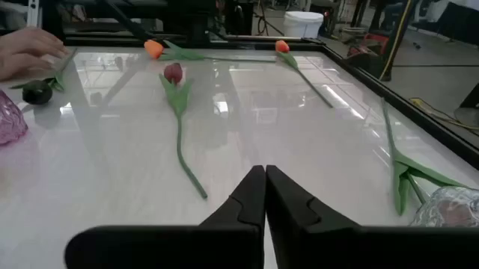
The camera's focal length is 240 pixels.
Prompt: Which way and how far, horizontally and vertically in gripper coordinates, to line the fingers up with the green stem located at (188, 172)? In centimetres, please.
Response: 7.3 left and 8.2 down

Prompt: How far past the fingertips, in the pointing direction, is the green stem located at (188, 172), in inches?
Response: 6.0

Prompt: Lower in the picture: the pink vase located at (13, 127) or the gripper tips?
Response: the gripper tips

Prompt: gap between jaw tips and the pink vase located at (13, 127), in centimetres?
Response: 36.1

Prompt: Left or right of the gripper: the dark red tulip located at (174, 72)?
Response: left

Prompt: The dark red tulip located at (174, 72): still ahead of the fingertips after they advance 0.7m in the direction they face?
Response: no

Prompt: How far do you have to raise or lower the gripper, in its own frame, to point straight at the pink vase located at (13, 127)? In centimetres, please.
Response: 4.1 down

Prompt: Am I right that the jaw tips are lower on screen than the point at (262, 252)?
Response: no

